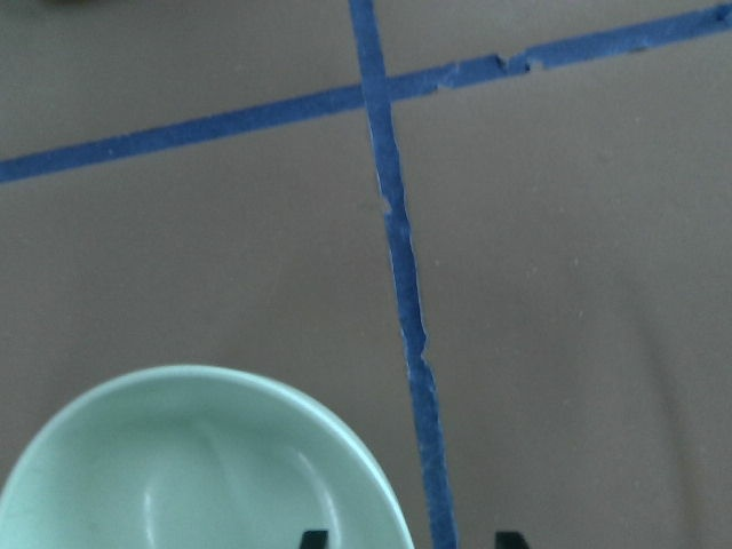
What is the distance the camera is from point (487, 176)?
20.0cm

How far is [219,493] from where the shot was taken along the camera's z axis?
203 millimetres

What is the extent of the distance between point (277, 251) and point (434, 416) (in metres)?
0.088

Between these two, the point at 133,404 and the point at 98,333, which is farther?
the point at 98,333

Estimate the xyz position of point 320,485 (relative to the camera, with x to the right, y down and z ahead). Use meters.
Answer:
(-0.018, 0.080, 0.199)

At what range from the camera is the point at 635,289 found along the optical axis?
19.1 cm

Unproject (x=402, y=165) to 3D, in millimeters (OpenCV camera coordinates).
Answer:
(13, -42, 205)

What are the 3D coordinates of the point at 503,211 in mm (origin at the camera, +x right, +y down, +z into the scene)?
(51, -23, 199)

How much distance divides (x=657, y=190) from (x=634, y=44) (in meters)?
0.055

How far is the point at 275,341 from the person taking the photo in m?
0.210

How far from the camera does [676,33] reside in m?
0.192

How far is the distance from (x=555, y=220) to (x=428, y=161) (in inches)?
2.05

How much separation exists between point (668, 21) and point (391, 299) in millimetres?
144

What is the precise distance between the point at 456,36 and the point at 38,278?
0.655 ft

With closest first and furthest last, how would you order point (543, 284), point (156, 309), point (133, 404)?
1. point (133, 404)
2. point (543, 284)
3. point (156, 309)

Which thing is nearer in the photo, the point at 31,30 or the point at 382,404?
the point at 382,404

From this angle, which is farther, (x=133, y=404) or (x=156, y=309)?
(x=156, y=309)

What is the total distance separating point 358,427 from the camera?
204 mm

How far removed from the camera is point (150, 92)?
0.221m

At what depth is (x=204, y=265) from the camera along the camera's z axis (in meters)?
0.215

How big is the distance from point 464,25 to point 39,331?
0.215 m

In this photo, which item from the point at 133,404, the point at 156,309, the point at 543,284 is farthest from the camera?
the point at 156,309

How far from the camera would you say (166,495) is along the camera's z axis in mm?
203
